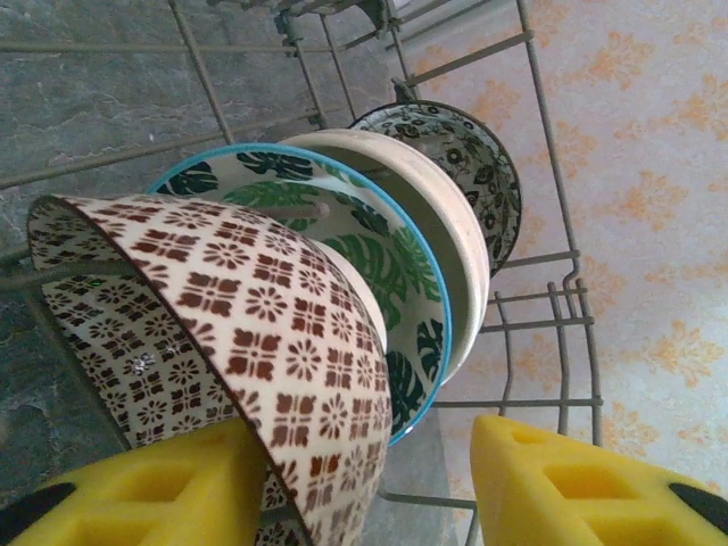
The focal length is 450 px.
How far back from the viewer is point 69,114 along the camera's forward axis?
0.607 feet

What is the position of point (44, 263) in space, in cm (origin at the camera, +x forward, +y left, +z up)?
(12.2, 9.0, 0.2)

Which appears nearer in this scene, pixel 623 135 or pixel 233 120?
pixel 233 120

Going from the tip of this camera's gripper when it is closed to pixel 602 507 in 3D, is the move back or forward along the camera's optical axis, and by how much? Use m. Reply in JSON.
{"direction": "back", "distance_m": 0.035}

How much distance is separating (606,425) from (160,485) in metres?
0.461

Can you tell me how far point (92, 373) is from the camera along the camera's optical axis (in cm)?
15.5

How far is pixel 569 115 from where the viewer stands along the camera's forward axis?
1.486 feet

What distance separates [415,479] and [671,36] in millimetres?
466

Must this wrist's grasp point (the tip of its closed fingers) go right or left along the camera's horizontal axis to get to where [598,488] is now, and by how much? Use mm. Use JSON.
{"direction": "right", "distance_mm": 36}

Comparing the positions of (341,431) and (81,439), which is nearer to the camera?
(341,431)

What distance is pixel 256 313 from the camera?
7.9 centimetres

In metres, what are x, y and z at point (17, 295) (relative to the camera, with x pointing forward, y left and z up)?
(0.158, 0.126, -0.009)

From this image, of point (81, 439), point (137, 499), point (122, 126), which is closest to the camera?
point (137, 499)

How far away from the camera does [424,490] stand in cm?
39.5

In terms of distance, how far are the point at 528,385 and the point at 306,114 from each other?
0.347 metres

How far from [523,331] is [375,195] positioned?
38.5 cm

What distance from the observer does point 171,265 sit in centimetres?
7.5

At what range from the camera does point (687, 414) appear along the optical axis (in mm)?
397

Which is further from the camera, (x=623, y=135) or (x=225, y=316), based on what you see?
(x=623, y=135)

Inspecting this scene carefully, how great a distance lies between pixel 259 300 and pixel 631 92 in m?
0.473

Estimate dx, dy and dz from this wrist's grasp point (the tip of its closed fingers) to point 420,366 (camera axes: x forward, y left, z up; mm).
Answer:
(60, -17, 2)

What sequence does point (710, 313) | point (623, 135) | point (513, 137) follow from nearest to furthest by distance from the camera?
point (710, 313), point (623, 135), point (513, 137)

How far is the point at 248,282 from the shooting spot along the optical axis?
0.271 feet

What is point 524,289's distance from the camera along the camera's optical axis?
47.2 centimetres

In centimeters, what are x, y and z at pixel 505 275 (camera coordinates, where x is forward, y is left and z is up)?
(48.2, -14.9, -0.7)

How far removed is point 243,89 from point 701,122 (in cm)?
39.7

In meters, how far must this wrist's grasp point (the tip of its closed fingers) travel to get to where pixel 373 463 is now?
0.008
